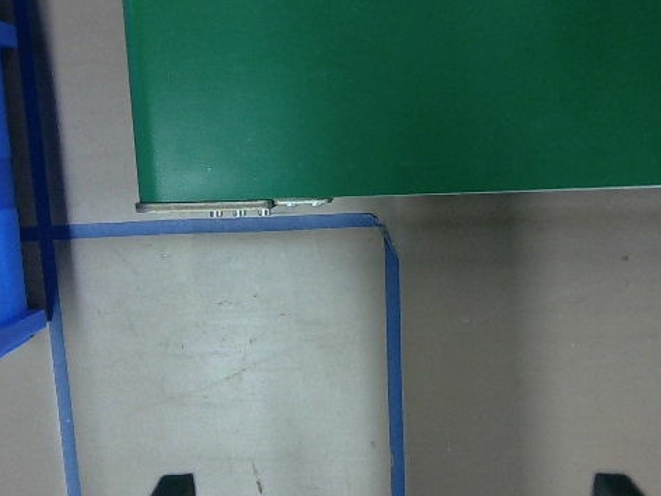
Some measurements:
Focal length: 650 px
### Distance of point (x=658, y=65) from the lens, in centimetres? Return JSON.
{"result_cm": 35.7}

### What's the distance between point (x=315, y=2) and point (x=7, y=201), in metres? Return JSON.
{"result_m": 0.246}

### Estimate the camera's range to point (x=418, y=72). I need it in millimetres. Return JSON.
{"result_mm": 363}

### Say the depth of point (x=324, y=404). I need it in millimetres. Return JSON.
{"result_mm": 468}

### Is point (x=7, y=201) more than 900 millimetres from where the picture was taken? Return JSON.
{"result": false}

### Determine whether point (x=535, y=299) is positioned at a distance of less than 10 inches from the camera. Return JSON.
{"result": false}

